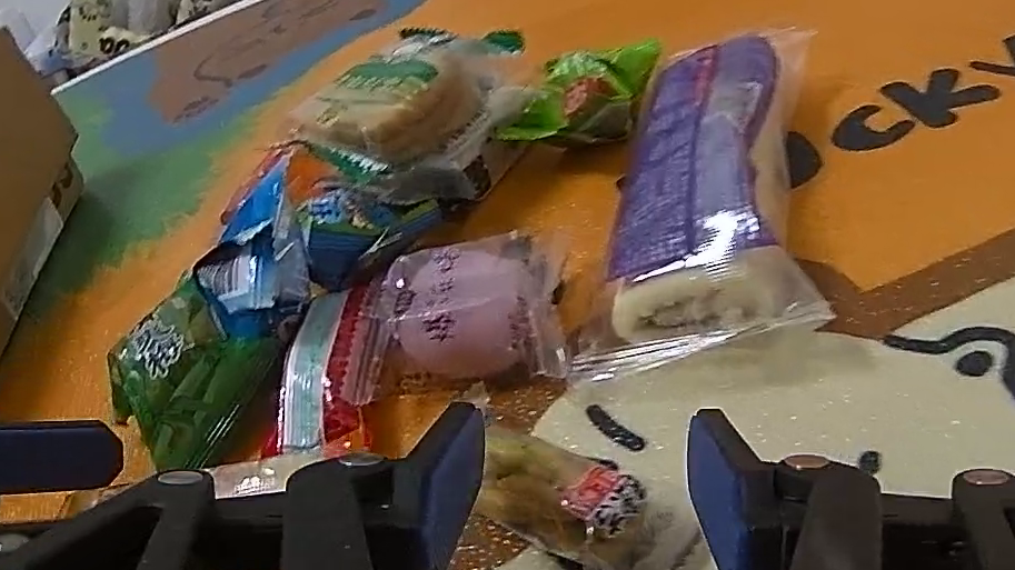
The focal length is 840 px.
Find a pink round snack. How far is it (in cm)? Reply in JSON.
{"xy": [460, 326], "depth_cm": 20.7}
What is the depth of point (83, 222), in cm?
37.3
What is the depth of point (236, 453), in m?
0.219
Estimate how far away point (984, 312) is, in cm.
19.6
